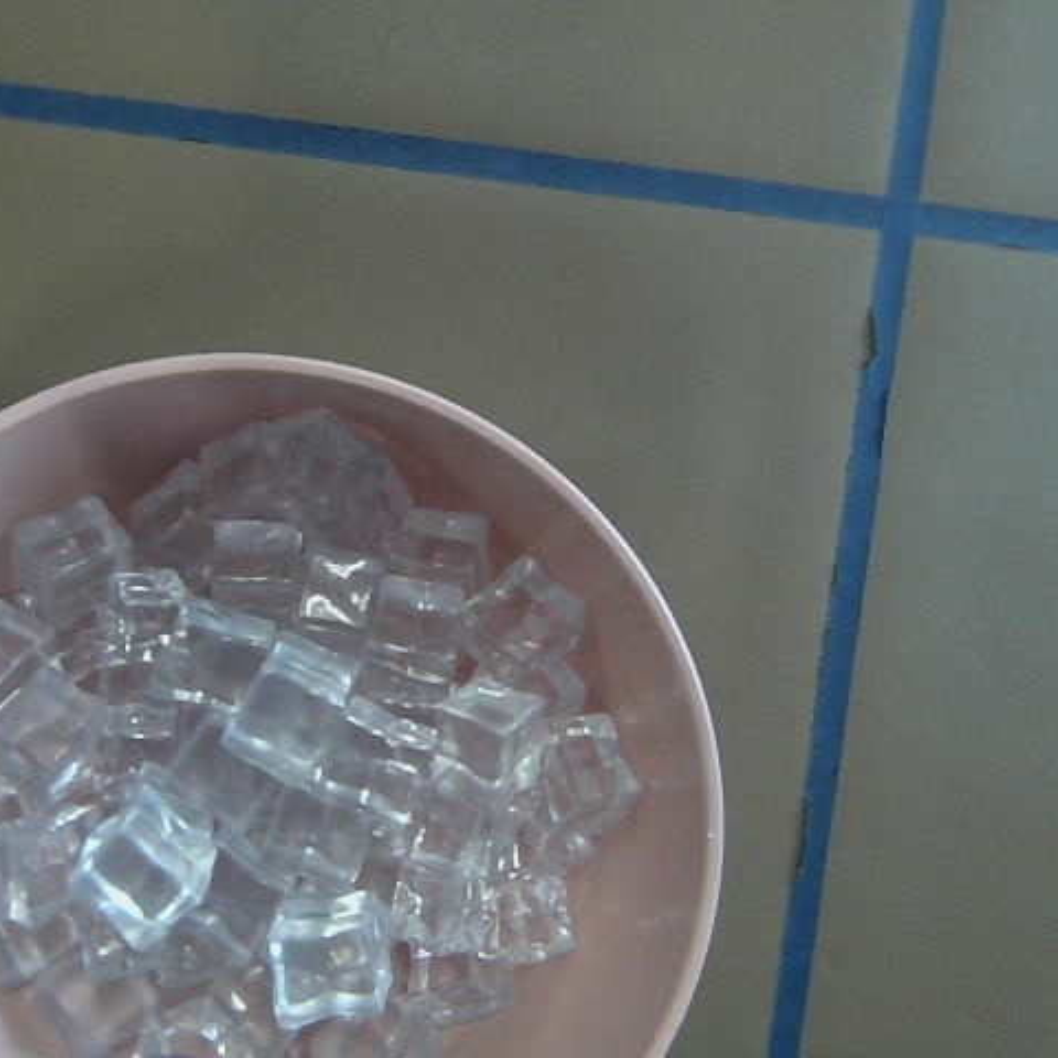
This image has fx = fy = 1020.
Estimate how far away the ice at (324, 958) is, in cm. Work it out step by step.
True span ≈ 2.9 cm
Endpoints: (272, 964), (388, 951)
Apparent span = √((388 − 272)² + (964 − 951)²) = 117 px
Distance = focal length × true span ÷ apparent span = 1020 × 2.9 ÷ 117 = 25.3 cm
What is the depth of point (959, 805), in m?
0.319
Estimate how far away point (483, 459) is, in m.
0.224
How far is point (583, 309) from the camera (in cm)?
30.8
